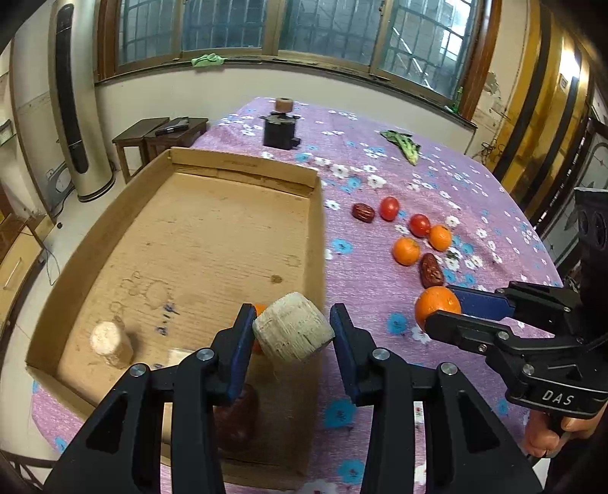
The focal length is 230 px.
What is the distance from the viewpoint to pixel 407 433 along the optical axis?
0.041 m

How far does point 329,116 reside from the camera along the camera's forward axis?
0.592m

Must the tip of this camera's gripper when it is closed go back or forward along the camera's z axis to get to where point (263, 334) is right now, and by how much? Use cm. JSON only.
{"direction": "back", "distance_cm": 3.2}

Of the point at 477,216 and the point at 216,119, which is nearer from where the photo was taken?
the point at 477,216

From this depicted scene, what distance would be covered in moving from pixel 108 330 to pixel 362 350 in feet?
0.492

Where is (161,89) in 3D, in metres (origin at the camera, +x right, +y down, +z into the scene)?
(-0.871, -1.068, 1.107)

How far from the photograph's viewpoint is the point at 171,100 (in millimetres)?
1177

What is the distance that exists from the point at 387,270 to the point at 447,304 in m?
0.121

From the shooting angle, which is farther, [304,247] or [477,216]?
[477,216]

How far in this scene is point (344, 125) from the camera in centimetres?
55.7

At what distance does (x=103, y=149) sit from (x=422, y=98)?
2260 millimetres

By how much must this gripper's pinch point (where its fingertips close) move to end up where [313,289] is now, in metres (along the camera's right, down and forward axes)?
(0.017, -0.002, 0.056)

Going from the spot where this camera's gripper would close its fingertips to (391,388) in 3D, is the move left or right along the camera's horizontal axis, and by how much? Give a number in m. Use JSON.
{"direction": "right", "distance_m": 0.031}

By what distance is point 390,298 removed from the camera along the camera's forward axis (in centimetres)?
21.3

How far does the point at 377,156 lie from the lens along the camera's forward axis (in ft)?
1.454

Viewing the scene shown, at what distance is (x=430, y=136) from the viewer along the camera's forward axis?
119.8 cm

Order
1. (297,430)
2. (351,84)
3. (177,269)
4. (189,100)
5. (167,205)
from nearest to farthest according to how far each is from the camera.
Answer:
(297,430), (177,269), (167,205), (351,84), (189,100)

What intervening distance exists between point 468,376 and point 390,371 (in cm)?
18.7

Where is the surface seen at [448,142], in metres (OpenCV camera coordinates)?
(1.043, -0.713, 1.187)

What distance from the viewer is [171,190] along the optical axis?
258mm

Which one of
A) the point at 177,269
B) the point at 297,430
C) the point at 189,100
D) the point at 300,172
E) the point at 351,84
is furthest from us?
the point at 189,100

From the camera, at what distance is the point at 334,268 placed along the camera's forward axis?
23.0 centimetres

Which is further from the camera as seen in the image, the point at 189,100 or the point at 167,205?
the point at 189,100

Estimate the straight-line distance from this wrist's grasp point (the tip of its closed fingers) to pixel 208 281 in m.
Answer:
0.091

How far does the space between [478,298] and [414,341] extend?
0.081 m

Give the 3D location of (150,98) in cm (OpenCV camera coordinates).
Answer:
(-97.9, -103.9, 114.9)

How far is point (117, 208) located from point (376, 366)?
25.1cm
